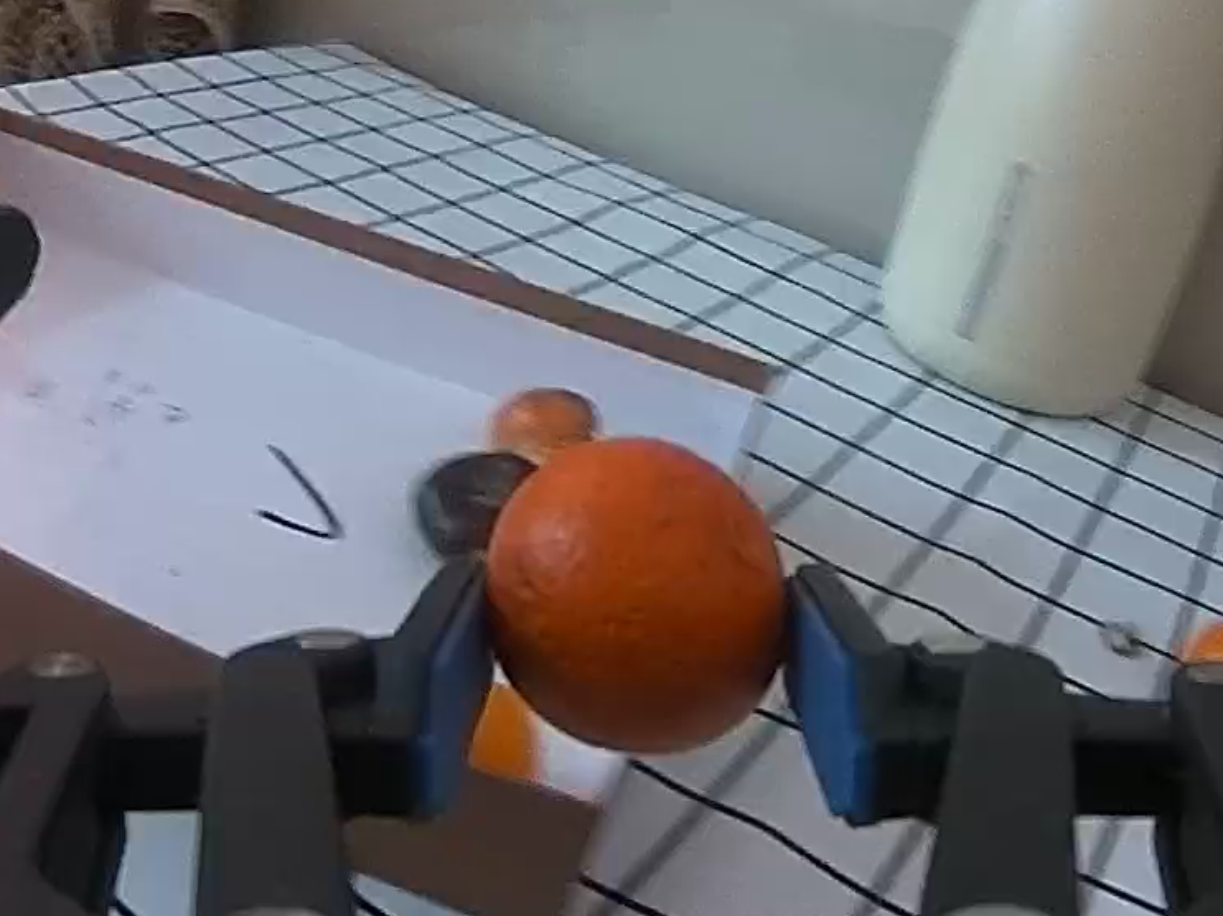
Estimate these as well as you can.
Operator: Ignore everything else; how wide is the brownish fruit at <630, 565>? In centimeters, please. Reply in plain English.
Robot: The brownish fruit at <630, 565> measures 3.3 cm across.
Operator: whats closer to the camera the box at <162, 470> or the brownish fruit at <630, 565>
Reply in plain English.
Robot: Comparing how far the box at <162, 470> and the brownish fruit at <630, 565> are from the camera, the nearer is the brownish fruit.
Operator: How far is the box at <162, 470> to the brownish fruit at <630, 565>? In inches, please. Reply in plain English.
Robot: Measured in 3D, the distance from the box at <162, 470> to the brownish fruit at <630, 565> is 10.1 in.
